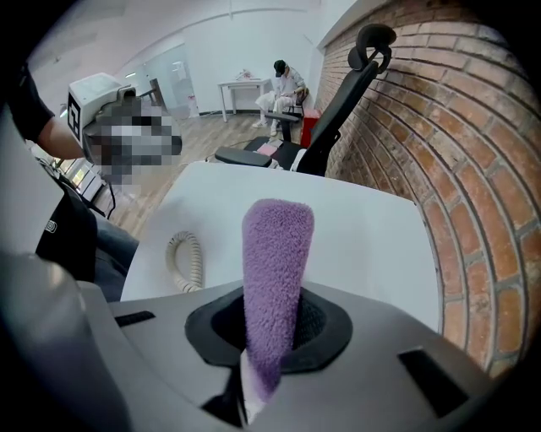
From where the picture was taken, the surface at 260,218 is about 70 mm away.
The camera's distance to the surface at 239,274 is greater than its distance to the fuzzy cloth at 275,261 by 90 mm.
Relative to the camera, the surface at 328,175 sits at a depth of 1026 mm.
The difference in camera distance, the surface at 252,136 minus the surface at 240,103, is -373 mm.
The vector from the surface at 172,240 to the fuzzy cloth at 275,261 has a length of 180 mm.
